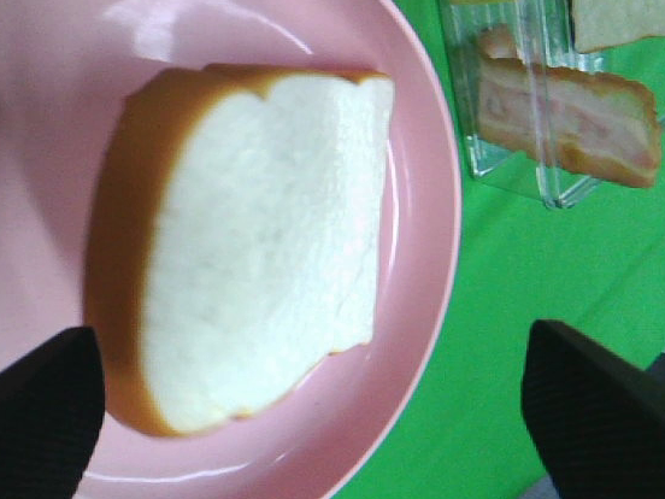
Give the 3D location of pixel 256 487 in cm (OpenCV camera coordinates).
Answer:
(-2.9, 9.0, 23.2)

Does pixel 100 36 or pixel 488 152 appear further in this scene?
pixel 488 152

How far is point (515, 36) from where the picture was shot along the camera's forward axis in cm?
24.4

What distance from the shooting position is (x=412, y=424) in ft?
1.040

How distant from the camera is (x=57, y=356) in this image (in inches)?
4.00

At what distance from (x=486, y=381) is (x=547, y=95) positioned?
0.576ft

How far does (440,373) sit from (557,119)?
14.5 cm

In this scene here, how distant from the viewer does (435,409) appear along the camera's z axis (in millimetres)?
326

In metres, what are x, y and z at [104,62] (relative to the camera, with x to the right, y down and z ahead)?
(-0.067, -0.055, 0.170)

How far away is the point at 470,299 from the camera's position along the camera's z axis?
326 millimetres

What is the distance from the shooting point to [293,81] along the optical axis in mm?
166

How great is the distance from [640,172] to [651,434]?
0.538ft

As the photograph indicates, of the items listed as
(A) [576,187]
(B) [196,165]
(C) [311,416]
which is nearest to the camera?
(B) [196,165]

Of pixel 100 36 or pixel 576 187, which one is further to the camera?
pixel 576 187

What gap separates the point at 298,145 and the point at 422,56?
74 millimetres

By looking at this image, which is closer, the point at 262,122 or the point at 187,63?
the point at 262,122

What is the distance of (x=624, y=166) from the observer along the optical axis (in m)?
0.228

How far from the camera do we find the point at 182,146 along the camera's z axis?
0.482ft

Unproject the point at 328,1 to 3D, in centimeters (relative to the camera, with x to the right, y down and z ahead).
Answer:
(-0.1, -8.4, 19.8)

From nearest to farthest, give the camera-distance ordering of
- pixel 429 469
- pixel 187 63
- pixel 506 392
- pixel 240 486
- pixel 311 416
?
pixel 187 63 → pixel 240 486 → pixel 311 416 → pixel 429 469 → pixel 506 392

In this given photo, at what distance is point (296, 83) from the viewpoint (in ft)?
0.548

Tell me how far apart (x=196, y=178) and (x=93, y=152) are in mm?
47

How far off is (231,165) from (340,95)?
0.046 meters
